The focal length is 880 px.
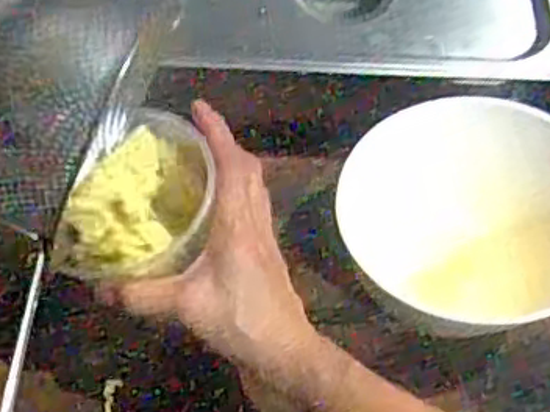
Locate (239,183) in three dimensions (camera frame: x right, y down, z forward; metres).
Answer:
(-0.020, -0.013, 0.493)

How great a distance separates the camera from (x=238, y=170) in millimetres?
496

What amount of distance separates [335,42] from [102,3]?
0.565 ft

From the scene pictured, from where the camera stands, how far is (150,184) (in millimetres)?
522

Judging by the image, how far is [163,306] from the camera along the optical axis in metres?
0.472

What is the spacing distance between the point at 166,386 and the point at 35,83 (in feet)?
0.765

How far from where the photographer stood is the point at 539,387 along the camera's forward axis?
58.4 centimetres

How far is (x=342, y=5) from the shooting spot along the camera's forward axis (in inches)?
25.58

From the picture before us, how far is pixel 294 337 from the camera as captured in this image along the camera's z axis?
45.4 cm

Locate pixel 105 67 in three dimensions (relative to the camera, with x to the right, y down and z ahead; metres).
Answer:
(-0.124, -0.101, 0.642)

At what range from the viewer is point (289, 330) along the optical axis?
459 millimetres

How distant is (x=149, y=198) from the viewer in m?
0.518

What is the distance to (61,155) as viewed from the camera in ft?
2.047

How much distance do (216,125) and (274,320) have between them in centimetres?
11.8

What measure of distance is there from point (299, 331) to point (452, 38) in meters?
0.283

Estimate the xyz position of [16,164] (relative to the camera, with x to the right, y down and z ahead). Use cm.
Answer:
(-18.0, -2.9, 61.3)

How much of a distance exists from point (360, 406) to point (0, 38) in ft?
1.198

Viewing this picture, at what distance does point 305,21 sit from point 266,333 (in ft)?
0.912
